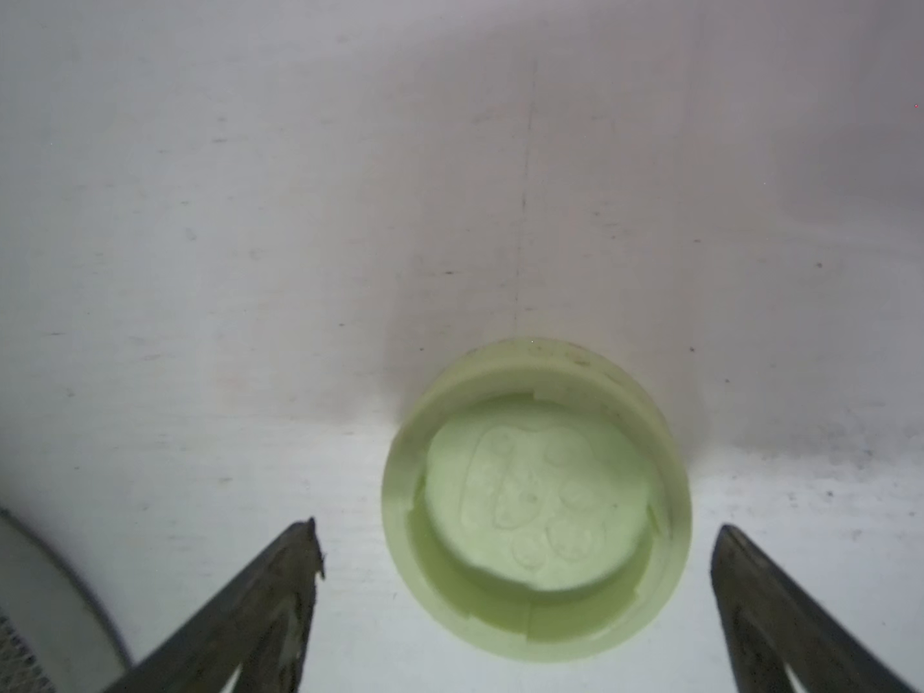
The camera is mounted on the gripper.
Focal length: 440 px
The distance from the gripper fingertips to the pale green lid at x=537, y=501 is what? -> The gap from the gripper tips to the pale green lid at x=537, y=501 is around 24 mm.
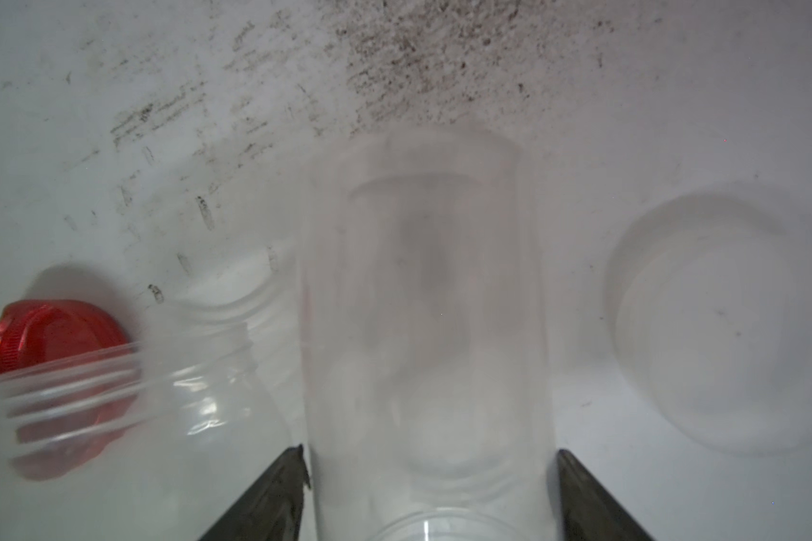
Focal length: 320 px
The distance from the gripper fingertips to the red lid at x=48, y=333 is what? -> The gap from the gripper tips to the red lid at x=48, y=333 is around 163 mm.
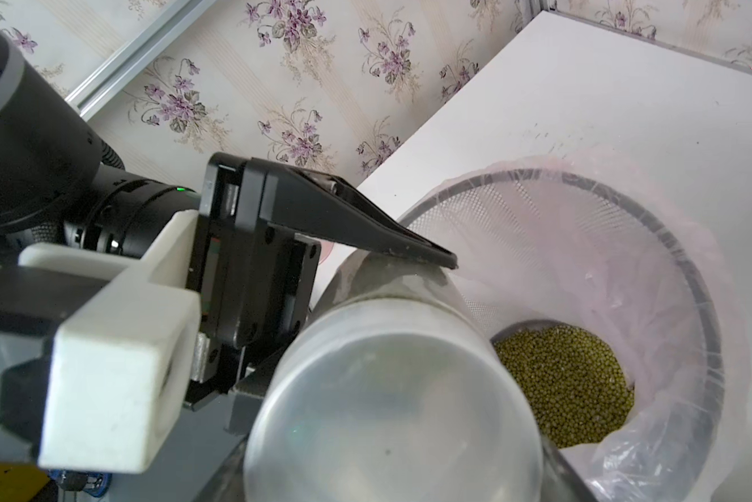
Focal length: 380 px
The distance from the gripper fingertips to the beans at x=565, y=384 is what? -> The gap from the gripper tips to the beans at x=565, y=384 is around 396 mm.
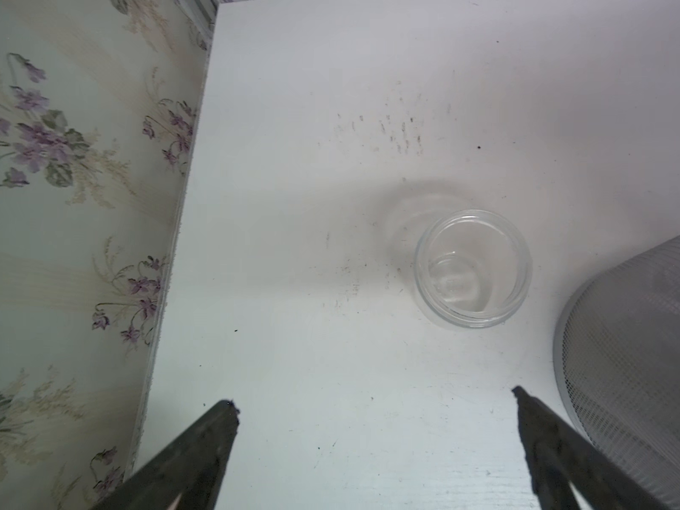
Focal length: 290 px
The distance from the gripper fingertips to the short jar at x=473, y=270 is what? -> The gap from the gripper tips to the short jar at x=473, y=270 is around 229 mm.
